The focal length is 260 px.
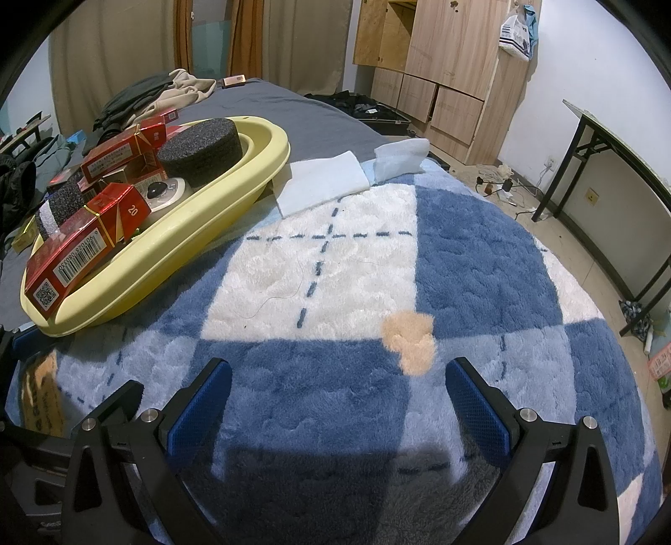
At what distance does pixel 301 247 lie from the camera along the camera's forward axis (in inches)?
5.66

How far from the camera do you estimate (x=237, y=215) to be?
0.493 ft

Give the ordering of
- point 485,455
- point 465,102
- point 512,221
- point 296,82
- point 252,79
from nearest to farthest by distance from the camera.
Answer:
point 485,455 → point 512,221 → point 252,79 → point 465,102 → point 296,82

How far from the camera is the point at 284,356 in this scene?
0.352 ft

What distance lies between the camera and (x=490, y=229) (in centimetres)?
15.7

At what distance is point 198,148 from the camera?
14.8 centimetres

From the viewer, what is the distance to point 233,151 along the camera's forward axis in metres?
0.17

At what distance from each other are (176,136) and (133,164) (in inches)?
1.93

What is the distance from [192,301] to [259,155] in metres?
0.10

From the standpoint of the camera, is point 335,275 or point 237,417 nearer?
point 237,417

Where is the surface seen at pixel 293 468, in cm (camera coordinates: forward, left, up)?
(8.1, 1.7, -7.0)

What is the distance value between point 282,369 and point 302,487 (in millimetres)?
51

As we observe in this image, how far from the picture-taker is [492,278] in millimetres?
131

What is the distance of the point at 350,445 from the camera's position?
8.7 centimetres

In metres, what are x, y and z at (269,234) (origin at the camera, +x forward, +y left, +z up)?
(0.150, 0.042, 0.031)

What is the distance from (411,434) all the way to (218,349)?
91 millimetres

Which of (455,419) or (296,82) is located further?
(296,82)

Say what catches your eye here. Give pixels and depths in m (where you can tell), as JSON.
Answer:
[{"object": "wooden wardrobe", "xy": [445, 67]}, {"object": "pale yellow basin", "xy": [176, 247], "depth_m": 0.118}, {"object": "folding table", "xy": [630, 160]}]
